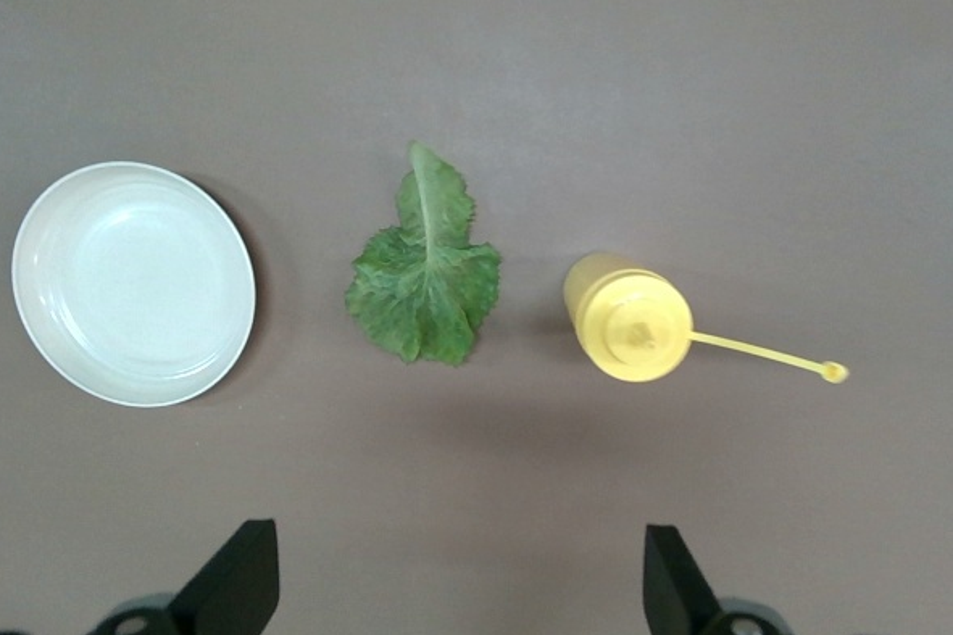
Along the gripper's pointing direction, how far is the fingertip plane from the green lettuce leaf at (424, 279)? ~13.4 inches
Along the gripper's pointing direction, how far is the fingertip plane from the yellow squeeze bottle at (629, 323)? ~7.2 inches
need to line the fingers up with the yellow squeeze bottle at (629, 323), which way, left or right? Right
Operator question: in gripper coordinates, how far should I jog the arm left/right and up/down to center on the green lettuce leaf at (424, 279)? Left by 2.1 inches, up by 1.8 inches
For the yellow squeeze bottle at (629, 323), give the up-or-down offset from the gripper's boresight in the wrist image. Up by 1.3 inches
